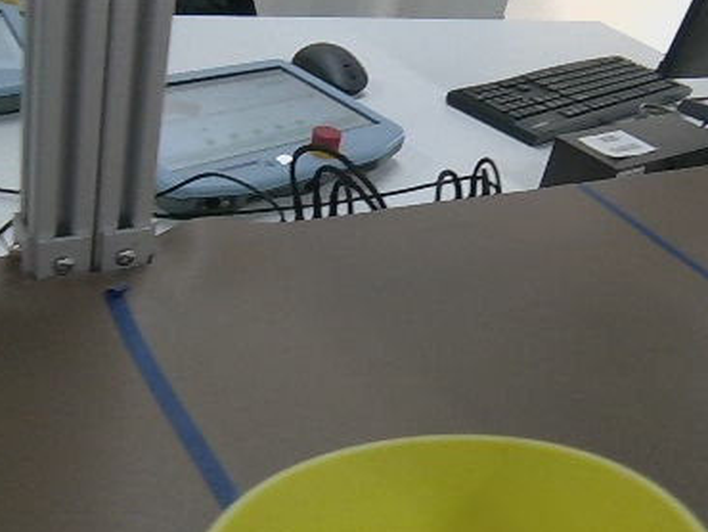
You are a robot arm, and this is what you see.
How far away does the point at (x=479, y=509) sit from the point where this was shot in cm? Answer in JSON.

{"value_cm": 15.6}

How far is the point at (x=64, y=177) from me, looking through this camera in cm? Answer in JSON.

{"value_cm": 46.5}

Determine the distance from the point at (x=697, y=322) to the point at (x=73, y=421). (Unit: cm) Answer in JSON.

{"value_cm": 42.3}

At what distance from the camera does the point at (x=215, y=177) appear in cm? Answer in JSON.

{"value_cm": 77.1}

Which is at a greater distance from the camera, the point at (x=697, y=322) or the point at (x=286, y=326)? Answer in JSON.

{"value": "point at (x=697, y=322)"}

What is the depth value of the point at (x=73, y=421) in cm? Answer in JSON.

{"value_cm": 40.4}

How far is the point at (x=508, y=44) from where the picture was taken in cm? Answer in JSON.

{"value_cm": 135.9}

